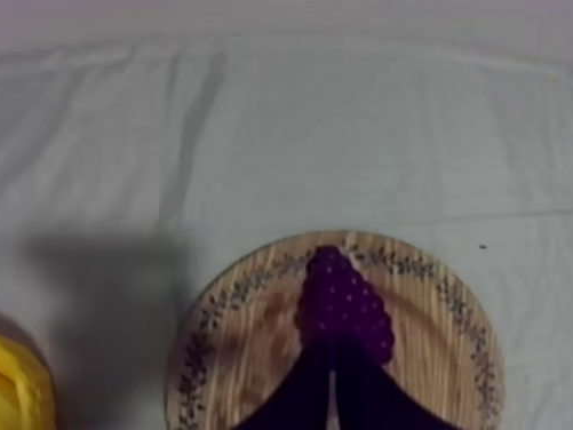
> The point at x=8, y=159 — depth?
The camera sees the point at x=8, y=159 at a depth of 0.426 m.
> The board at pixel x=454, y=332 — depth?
The camera sees the board at pixel x=454, y=332 at a depth of 0.398 m.
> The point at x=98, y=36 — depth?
The camera sees the point at x=98, y=36 at a depth of 0.430 m.
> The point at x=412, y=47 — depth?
The camera sees the point at x=412, y=47 at a depth of 0.476 m.
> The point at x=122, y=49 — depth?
The camera sees the point at x=122, y=49 at a depth of 0.454 m.
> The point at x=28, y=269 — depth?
The camera sees the point at x=28, y=269 at a depth of 0.397 m.
